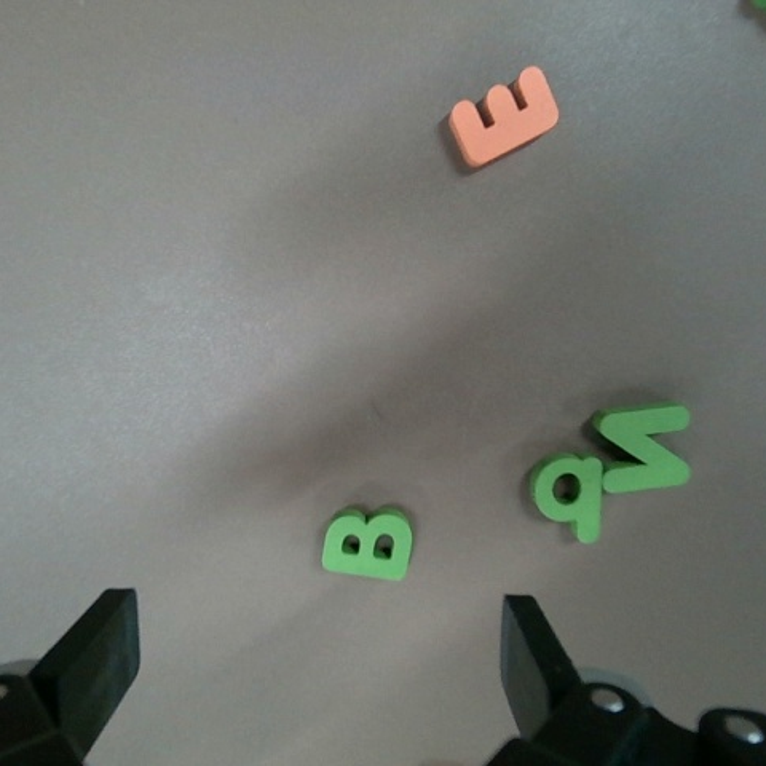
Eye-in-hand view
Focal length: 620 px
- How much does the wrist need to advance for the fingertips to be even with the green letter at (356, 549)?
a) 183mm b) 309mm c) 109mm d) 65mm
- d
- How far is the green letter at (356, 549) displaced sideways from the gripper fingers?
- 9mm to the right
